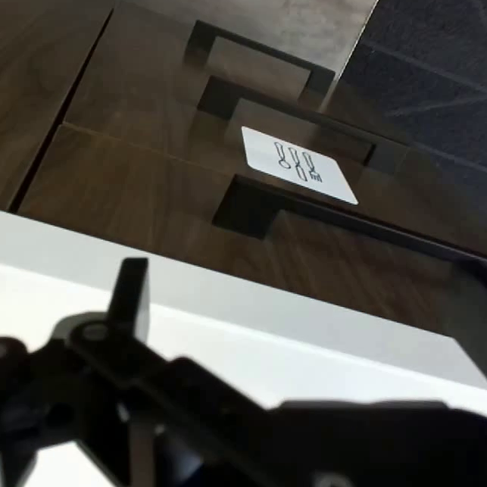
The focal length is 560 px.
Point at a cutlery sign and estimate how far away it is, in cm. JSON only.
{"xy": [283, 160], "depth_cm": 50.5}
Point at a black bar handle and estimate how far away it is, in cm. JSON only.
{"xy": [253, 201], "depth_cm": 34.1}
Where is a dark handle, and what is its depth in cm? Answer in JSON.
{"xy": [203, 37], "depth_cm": 79.0}
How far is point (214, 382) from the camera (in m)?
0.09
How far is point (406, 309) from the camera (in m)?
0.34
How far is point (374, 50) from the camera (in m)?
1.02
